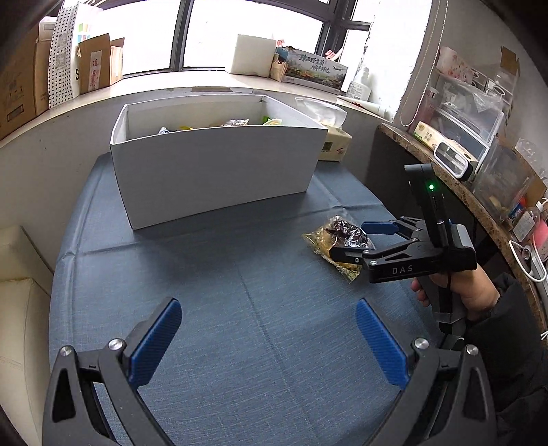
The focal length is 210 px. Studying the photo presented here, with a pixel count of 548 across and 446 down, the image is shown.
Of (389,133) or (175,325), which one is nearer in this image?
(175,325)

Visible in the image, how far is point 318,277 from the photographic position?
24.4 centimetres

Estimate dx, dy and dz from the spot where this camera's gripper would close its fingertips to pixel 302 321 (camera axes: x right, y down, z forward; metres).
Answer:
(0.033, 0.051, 0.072)

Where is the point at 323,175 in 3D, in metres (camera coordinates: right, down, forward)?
(0.112, -0.129, 0.417)

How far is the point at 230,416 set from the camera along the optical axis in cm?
12.7

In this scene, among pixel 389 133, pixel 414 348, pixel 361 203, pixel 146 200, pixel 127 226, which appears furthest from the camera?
pixel 389 133

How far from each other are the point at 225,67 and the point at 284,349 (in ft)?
3.171

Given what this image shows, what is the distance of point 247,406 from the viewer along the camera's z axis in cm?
13.7

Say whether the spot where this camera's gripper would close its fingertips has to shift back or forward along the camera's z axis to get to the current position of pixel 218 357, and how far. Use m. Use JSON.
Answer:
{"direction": "forward", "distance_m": 0.032}

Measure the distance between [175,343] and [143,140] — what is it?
0.194 metres

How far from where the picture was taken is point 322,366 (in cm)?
17.3

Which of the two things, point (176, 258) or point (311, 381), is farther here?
point (176, 258)

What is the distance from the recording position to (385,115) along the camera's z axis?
61.7cm

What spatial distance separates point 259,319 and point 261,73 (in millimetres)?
866

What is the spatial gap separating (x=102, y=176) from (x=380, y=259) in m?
0.452

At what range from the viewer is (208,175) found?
9.31 inches

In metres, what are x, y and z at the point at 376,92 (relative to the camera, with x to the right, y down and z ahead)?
(0.429, -0.583, 0.617)

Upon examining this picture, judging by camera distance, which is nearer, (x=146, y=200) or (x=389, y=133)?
(x=146, y=200)

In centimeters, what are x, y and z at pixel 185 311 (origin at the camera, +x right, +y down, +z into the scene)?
(-8.3, 7.1, 18.5)

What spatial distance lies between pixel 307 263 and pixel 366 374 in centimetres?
15.2

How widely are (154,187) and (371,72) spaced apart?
0.922 metres

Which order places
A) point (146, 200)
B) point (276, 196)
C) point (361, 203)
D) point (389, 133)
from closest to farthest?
1. point (146, 200)
2. point (276, 196)
3. point (361, 203)
4. point (389, 133)

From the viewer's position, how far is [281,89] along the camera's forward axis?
459mm

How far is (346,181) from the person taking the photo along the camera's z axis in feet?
1.397

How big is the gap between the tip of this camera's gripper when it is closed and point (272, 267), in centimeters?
11.1

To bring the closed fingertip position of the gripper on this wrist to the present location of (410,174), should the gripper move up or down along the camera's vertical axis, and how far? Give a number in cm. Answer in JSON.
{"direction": "up", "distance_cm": 9.2}

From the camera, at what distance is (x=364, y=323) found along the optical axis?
0.096 metres
